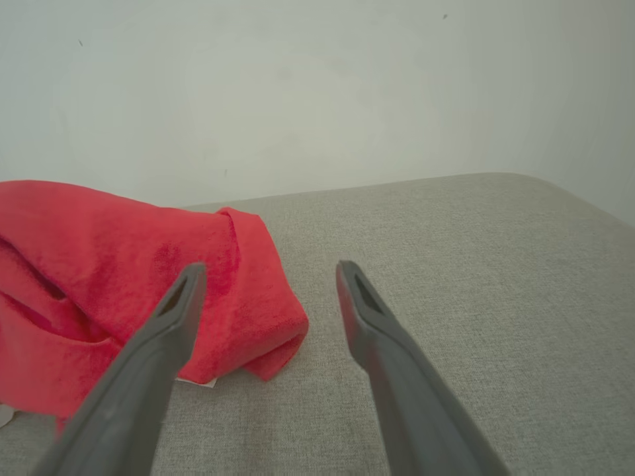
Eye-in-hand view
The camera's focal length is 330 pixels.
From the camera, how far is the garment at (90, 264)?
a) 158 mm b) 80 mm

a) 158 mm

how much deeper in the frame is the spot at (106, 176) than the spot at (294, 206)
a) 84 mm b) 359 mm c) 174 mm d) 742 mm

c) 174 mm

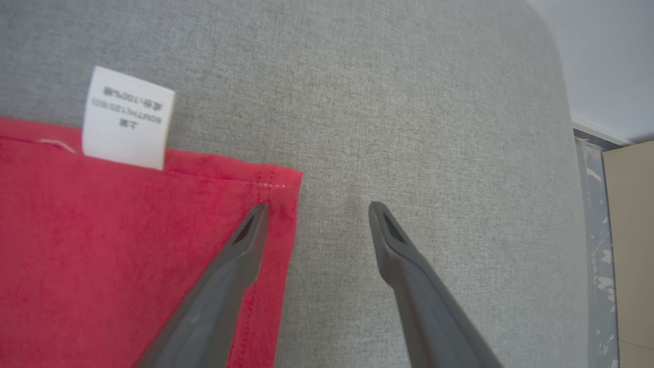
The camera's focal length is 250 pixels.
From the camera, how far is the care label at (128, 117)?
a) 43 mm b) 82 mm c) 22 mm d) 158 mm

b) 82 mm

how much deeper in the frame is the spot at (597, 319) than the spot at (230, 74)
a) 260 mm b) 535 mm c) 126 mm

b) 535 mm

